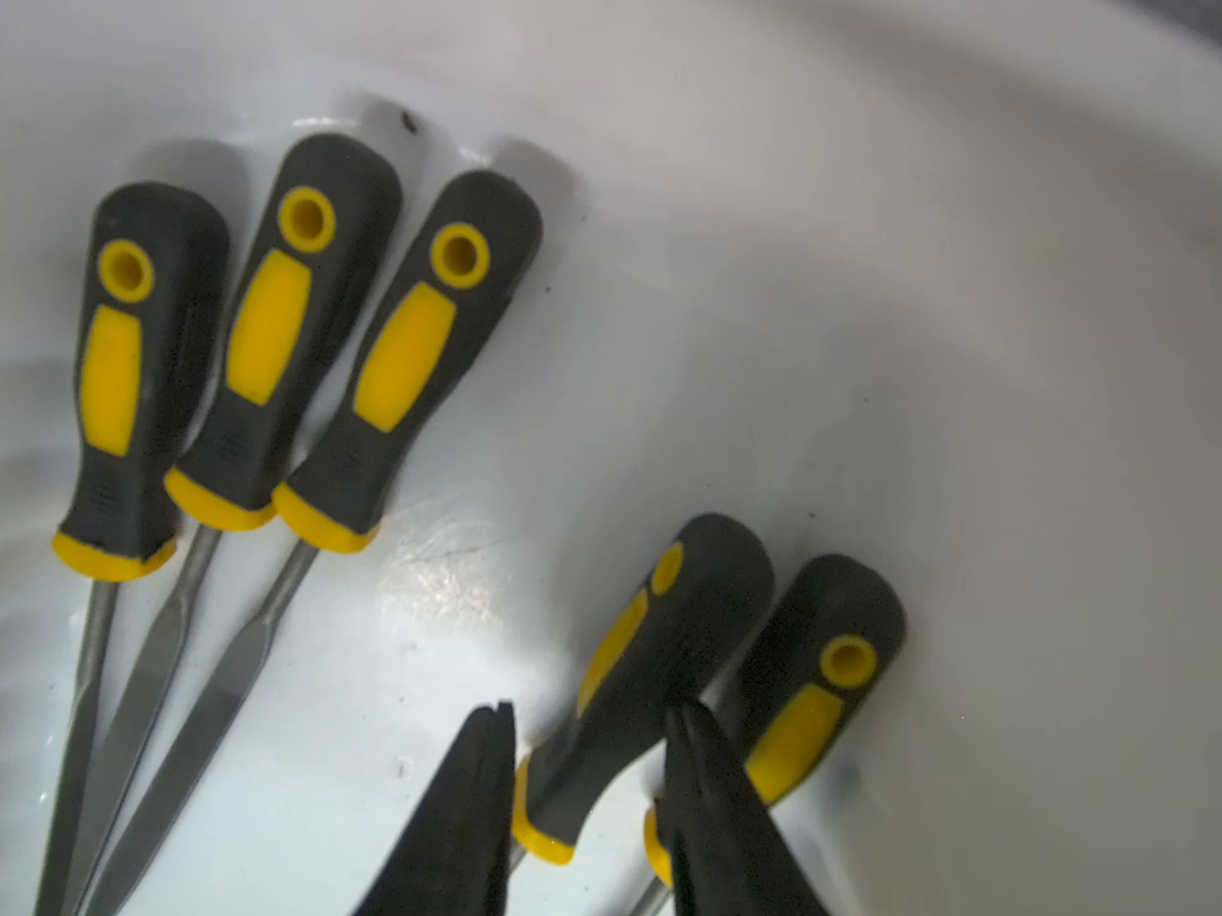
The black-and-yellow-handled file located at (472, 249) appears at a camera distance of nine centimetres.
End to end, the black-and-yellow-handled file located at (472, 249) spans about six centimetres.
